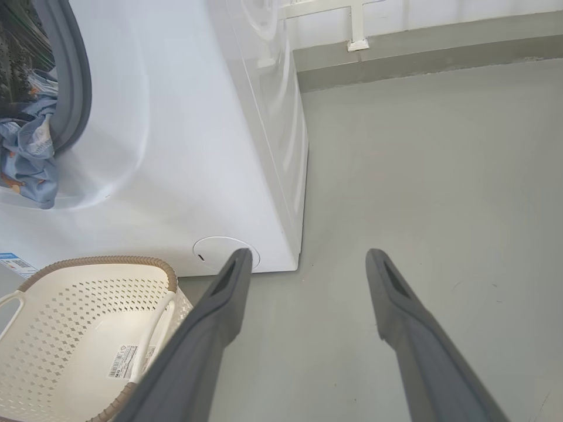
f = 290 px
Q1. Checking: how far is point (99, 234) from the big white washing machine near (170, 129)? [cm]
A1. Roughly 25.4 cm in a straight line.

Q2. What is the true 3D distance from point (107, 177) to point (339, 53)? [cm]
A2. Straight line: 84.0 cm.

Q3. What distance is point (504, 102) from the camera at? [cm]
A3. Approximately 67.7 cm.

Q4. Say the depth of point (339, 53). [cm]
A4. 93.1 cm or so.

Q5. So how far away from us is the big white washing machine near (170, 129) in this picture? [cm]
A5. The big white washing machine near (170, 129) sits about 29.7 cm away.

